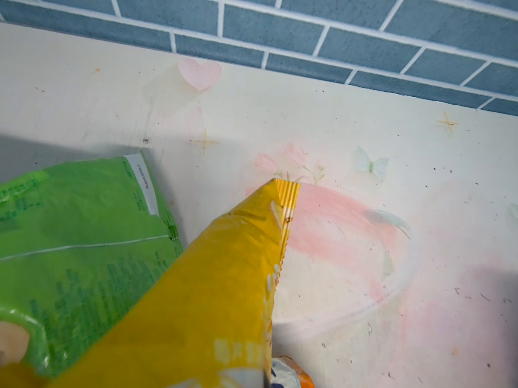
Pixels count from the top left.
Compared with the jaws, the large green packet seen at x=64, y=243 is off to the left.
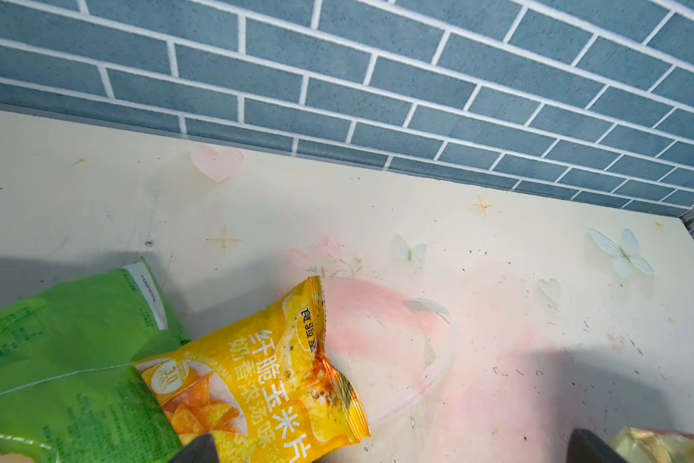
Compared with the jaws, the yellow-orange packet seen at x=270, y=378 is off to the left.
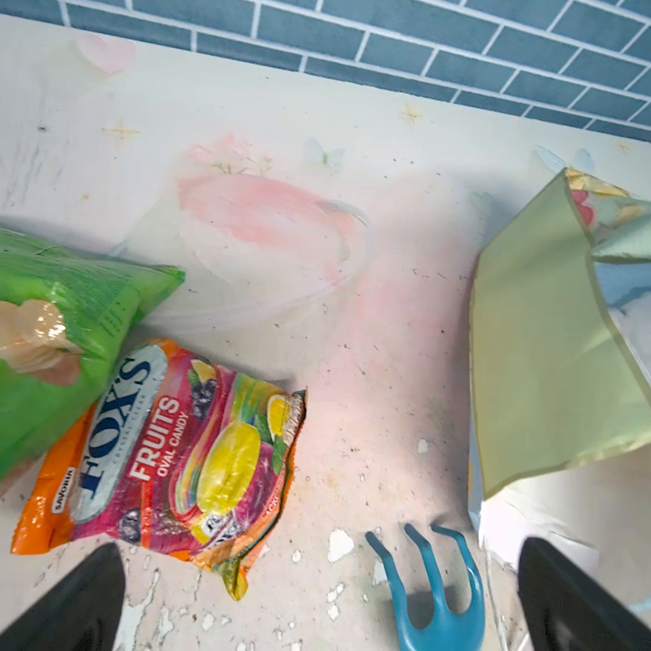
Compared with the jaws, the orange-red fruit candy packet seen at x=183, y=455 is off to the left.
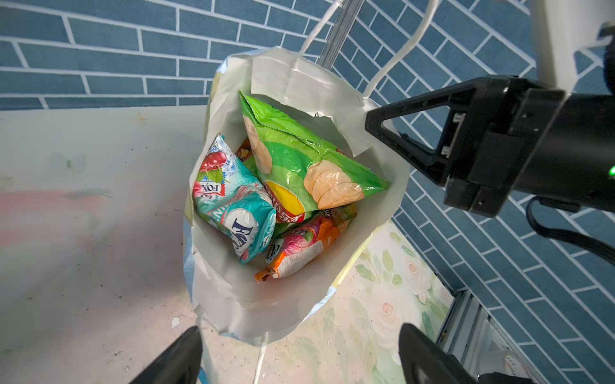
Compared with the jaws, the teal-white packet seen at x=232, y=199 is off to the left.
